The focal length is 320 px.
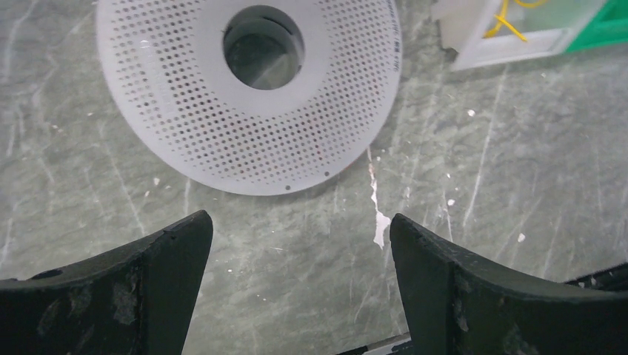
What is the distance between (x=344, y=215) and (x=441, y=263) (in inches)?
8.77

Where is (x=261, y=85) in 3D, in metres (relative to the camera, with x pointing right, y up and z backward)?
(-0.045, 0.082, -0.277)

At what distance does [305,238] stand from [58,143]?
0.718 ft

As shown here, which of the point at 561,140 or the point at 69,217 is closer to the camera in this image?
the point at 69,217

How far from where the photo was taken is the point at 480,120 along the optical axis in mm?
332

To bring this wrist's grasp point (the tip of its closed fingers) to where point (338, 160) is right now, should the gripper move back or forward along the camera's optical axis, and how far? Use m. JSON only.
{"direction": "forward", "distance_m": 0.083}

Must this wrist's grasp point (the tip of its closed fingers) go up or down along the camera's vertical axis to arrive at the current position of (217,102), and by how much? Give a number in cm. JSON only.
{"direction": "up", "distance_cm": 6.8}

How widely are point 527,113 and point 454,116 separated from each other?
92 mm

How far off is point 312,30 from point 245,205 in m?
0.156

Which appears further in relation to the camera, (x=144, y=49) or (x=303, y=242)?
(x=303, y=242)

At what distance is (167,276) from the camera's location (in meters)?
0.104

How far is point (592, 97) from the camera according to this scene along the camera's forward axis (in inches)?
14.25

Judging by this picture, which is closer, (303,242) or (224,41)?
(224,41)

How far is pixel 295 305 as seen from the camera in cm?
31.3

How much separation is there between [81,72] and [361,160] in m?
0.244

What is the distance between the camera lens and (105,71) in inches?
7.57

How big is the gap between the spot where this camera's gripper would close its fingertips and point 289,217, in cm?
15.2

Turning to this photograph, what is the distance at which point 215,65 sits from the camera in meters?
0.206

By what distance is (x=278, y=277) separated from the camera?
305 millimetres

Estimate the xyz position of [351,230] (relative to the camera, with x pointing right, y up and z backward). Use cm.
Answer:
(3.8, -5.0, -31.5)

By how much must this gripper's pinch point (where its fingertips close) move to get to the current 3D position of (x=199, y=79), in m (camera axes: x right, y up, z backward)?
(-0.067, 0.082, -0.056)

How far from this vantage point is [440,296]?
0.090m

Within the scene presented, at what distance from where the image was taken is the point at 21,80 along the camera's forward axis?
9.38 inches

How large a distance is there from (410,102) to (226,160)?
0.192 metres

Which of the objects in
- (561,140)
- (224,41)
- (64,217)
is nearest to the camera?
(224,41)

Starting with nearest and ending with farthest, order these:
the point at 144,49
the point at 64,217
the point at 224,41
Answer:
the point at 144,49
the point at 224,41
the point at 64,217

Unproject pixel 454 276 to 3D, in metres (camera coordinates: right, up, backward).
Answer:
(0.036, -0.025, -0.082)
